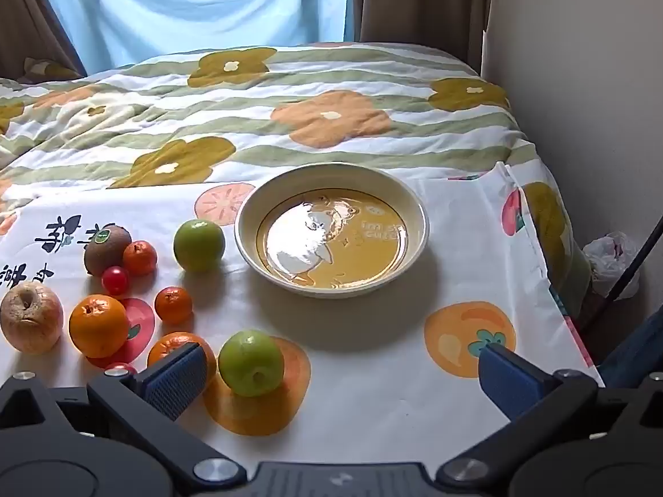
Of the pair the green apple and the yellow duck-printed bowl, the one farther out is the yellow duck-printed bowl.
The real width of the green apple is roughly 2.0 in.
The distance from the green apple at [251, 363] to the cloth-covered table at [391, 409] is 4.6 in.
